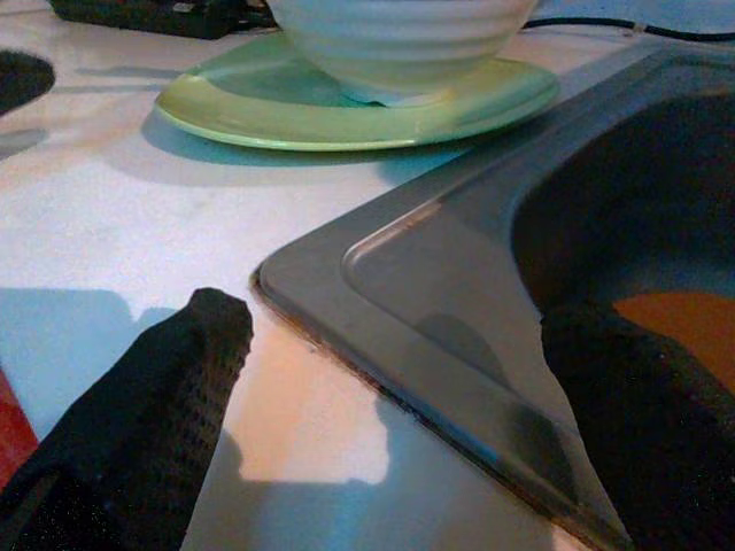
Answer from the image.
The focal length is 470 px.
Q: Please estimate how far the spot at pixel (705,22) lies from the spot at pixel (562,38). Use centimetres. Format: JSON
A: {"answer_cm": 11.3}
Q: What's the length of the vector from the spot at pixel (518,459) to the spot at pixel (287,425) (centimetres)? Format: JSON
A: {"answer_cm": 5.4}
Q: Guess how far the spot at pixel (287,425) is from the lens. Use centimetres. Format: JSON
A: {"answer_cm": 11.2}
